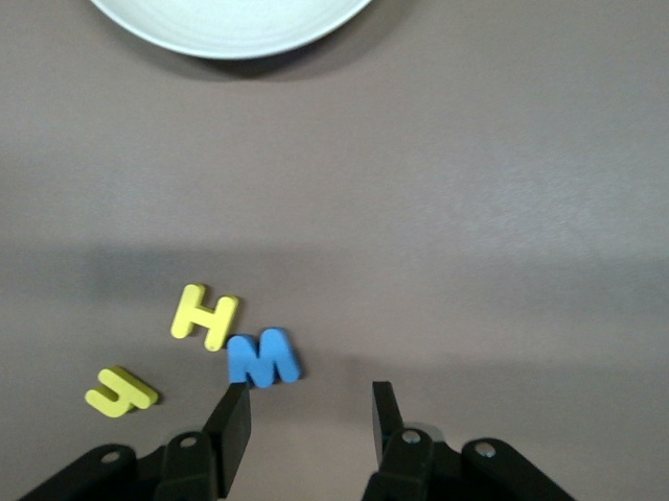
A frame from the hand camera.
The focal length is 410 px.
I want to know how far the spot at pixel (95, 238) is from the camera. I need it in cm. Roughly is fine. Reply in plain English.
In this image, the depth of the spot at pixel (95, 238) is roughly 23 cm.
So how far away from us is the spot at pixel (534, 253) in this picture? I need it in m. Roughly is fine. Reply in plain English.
The depth of the spot at pixel (534, 253) is 0.22 m.
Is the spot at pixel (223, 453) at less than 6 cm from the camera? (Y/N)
N
